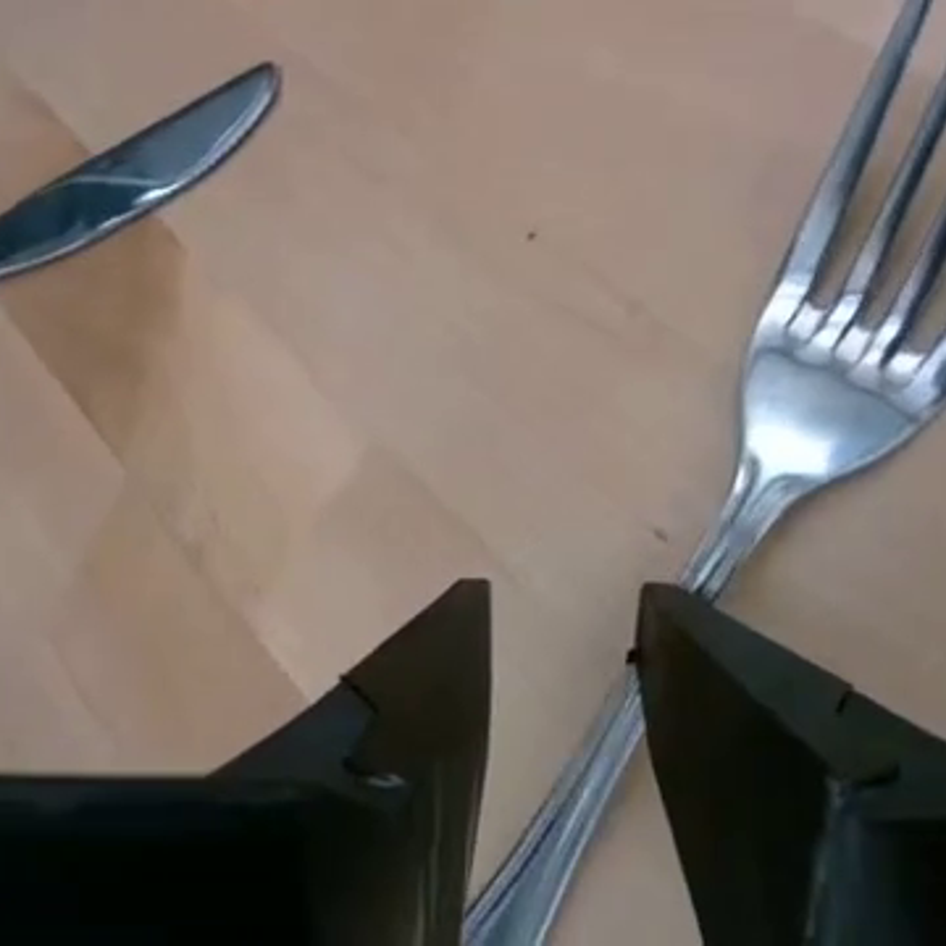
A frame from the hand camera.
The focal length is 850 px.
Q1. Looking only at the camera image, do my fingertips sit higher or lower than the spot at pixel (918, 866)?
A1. higher

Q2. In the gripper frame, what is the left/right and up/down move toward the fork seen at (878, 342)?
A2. right by 45 millimeters / up by 34 millimeters

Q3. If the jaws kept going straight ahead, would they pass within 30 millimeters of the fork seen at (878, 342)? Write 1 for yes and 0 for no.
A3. 0

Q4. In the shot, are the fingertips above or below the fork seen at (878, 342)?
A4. below

